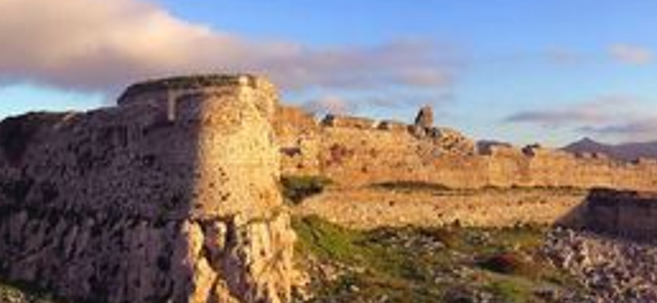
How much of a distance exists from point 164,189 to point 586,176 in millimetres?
41824

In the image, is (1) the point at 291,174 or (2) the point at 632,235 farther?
(2) the point at 632,235

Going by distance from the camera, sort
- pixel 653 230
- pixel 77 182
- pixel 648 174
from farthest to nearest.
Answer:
pixel 648 174 → pixel 653 230 → pixel 77 182

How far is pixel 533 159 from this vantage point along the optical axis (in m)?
61.9

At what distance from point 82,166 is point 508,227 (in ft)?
92.0

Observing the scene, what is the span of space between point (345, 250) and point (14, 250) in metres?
13.7

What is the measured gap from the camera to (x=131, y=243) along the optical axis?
32086mm

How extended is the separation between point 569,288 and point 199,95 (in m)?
17.9

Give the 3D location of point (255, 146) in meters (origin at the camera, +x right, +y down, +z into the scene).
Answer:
(-2.71, -0.17, 33.28)

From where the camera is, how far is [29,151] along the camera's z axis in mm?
39051

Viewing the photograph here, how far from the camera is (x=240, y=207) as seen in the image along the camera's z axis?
3196cm

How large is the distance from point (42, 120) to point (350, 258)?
48.7ft

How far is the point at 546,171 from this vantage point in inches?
2472

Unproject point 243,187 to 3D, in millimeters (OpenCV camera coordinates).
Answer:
(-3104, 1334, 32291)

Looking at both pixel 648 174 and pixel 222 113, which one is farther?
pixel 648 174

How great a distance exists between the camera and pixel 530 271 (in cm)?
3996

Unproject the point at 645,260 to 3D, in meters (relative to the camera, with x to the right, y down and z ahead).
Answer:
(17.99, 6.21, 48.17)

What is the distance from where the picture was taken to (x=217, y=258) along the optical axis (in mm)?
30796

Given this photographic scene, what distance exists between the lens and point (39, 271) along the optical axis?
34.6 m

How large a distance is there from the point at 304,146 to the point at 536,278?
53.3ft

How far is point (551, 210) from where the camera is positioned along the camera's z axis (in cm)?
5747

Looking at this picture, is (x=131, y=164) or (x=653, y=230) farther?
(x=653, y=230)

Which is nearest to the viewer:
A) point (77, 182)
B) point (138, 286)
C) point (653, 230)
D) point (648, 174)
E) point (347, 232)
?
point (138, 286)
